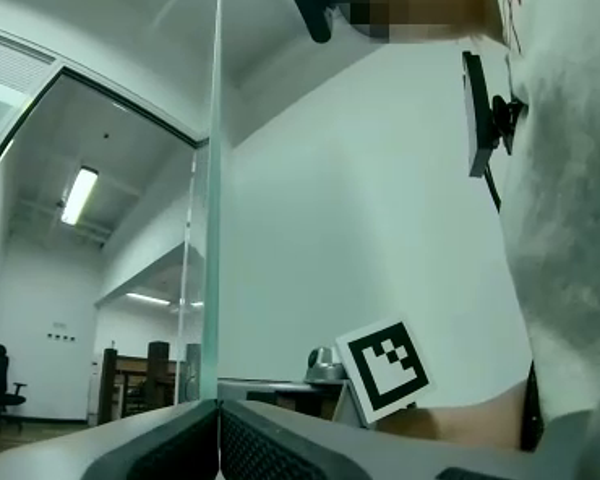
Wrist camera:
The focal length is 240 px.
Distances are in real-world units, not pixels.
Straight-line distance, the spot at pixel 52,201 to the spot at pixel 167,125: 307 cm.
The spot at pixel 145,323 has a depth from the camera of 336 cm.
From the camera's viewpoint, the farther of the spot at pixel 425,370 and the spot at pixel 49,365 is the spot at pixel 49,365.
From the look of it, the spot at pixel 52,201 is 240 cm from the camera.
